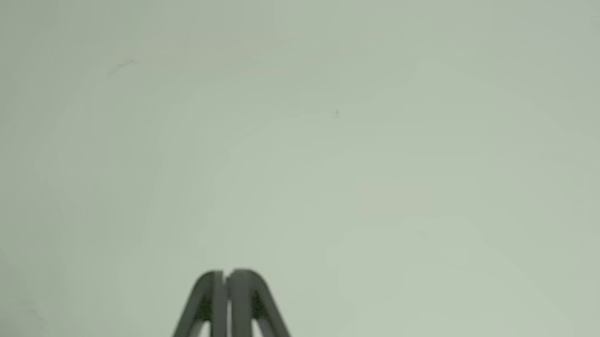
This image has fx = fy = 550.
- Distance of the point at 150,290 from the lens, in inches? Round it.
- Roughly 29 inches.
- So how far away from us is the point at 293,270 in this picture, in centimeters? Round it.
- Around 75 centimeters.
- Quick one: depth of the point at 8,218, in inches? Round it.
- It's roughly 26 inches from the lens.
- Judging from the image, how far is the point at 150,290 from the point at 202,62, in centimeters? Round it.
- I'd say 33 centimeters.
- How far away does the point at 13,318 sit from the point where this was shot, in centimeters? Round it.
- I'd say 74 centimeters.
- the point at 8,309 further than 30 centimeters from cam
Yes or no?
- Yes
